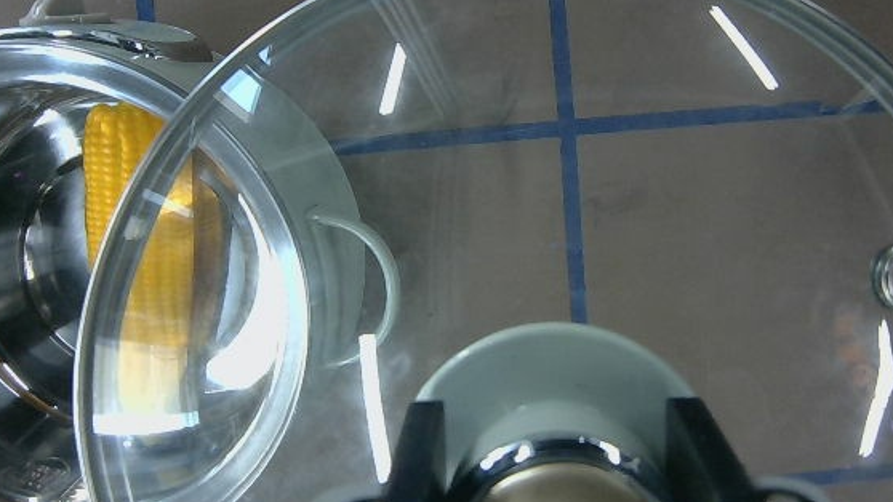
In the end effector's frame, what displacement reaches the corn at 119,135?
=> Left 19.2 cm, then up 5.6 cm, then forward 19.7 cm
